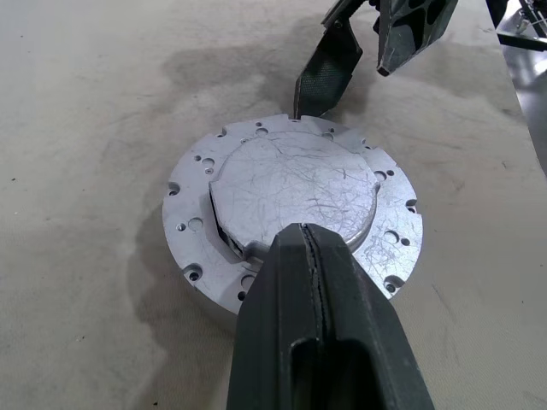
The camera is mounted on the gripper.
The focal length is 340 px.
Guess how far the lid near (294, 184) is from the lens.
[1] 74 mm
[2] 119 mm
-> [2]
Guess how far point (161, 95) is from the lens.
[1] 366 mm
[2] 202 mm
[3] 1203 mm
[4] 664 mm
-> [2]
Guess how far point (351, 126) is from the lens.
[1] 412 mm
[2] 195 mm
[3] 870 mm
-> [2]
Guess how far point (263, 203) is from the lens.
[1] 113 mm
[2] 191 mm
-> [1]
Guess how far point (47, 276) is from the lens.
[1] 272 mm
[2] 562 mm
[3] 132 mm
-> [3]
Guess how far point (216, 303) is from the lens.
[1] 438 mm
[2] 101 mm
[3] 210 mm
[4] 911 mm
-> [2]
